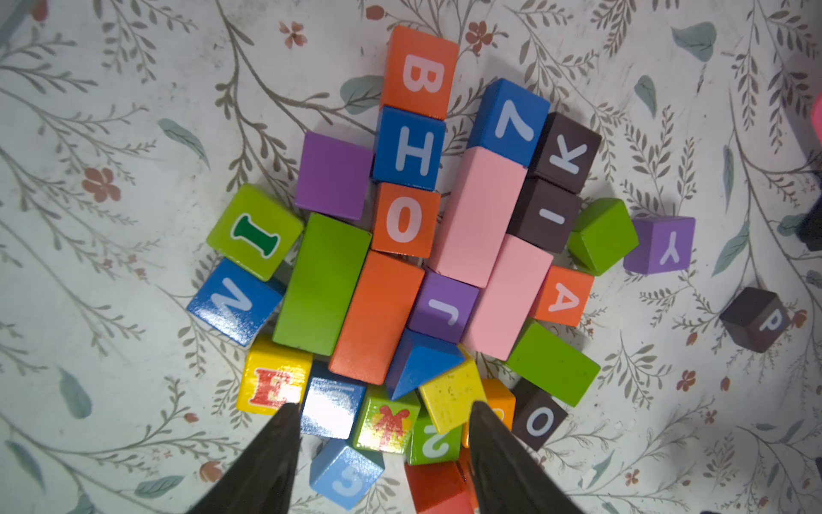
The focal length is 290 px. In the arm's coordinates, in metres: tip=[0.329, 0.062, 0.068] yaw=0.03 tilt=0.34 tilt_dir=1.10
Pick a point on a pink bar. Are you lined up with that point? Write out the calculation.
Pink bar: at (507, 298)
Spot straight below the gripper: (374, 345)
Error right in the picture ≈ 0.072 m
Error up in the picture ≈ 0.018 m
Picture right, in the arm's axes = (cos(yaw), sin(yaw)) = (cos(0.03), sin(0.03)) = (1.000, 0.030)
Picture up, in the arm's axes = (-sin(yaw), cos(yaw)) = (-0.030, 1.000)
Move = error right × picture right + error up × picture up = 0.072 × (1.000, 0.030) + 0.018 × (-0.030, 1.000) = (0.071, 0.020) m
New position = tip + move = (0.329, 0.062) + (0.071, 0.020) = (0.400, 0.082) m
Length of the move = √(0.071² + 0.020²) = 0.074 m
Lined up (within 0.02 m)? 0.074 ≥ 0.02, so no
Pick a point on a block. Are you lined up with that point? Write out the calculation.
Block: at (563, 298)
Spot straight below the gripper: (374, 345)
Error right in the picture ≈ 0.106 m
Error up in the picture ≈ 0.016 m
Picture right, in the arm's axes = (cos(yaw), sin(yaw)) = (cos(0.03), sin(0.03)) = (1.000, 0.030)
Picture up, in the arm's axes = (-sin(yaw), cos(yaw)) = (-0.030, 1.000)
Move = error right × picture right + error up × picture up = 0.106 × (1.000, 0.030) + 0.016 × (-0.030, 1.000) = (0.106, 0.019) m
New position = tip + move = (0.329, 0.062) + (0.106, 0.019) = (0.435, 0.081) m
Length of the move = √(0.106² + 0.019²) = 0.108 m
Lined up (within 0.02 m)? 0.108 ≥ 0.02, so no
